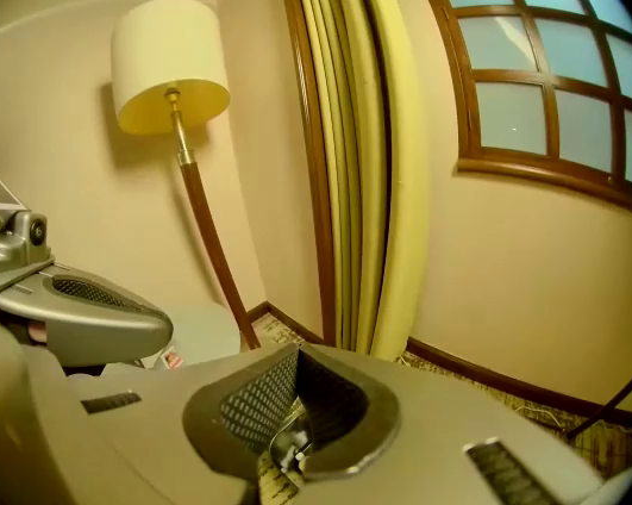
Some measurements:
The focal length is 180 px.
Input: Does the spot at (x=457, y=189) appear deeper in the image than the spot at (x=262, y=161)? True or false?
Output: false
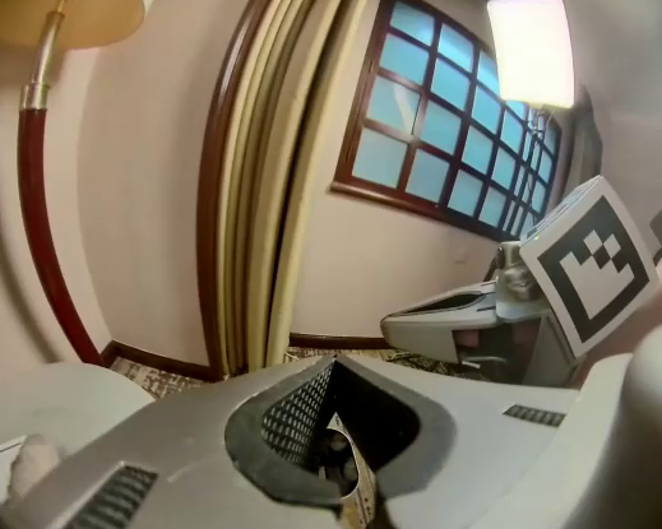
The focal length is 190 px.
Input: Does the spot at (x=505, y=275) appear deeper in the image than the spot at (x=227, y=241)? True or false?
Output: false
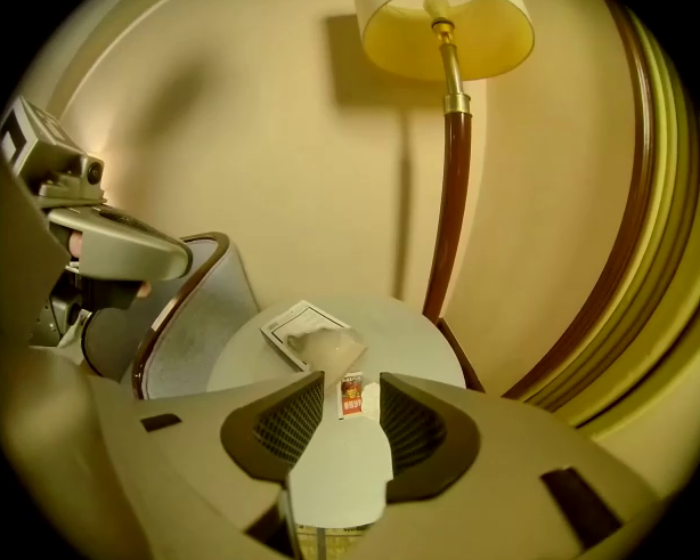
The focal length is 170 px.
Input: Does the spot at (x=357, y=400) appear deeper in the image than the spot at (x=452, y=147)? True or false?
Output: false
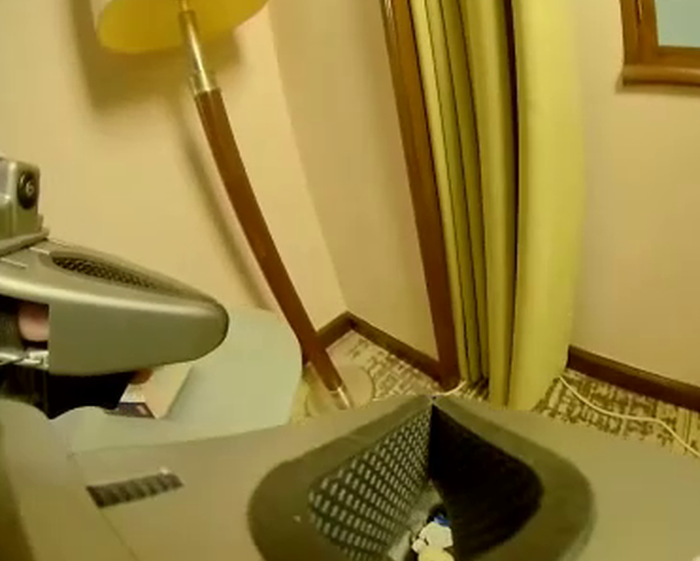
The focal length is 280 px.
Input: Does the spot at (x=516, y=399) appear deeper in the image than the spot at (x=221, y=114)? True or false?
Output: true
